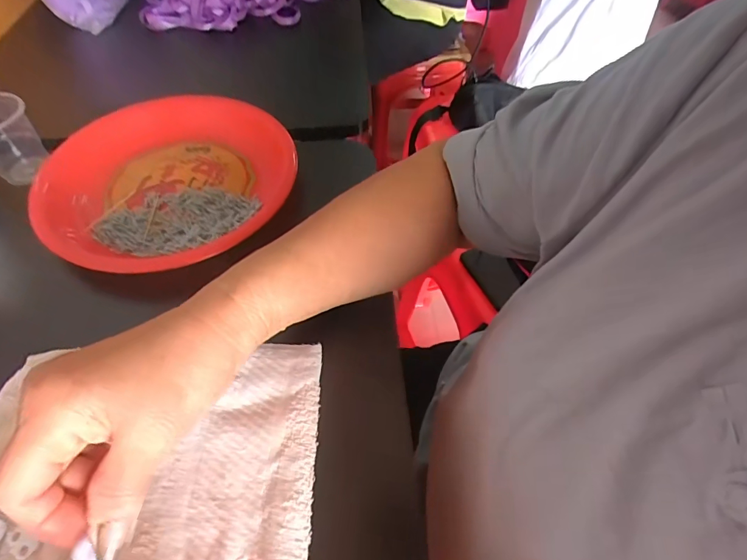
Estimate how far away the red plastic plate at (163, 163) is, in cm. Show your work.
Opposite edges: (28, 218), (296, 151)
Real size ≈ 26.1 cm
Size in pixels = √((296 − 28)² + (218 − 151)²) = 276 px
Focal length ≈ 420 px
Depth = focal length × real size ÷ size in pixels = 420 × 26.1 ÷ 276 = 39.7 cm
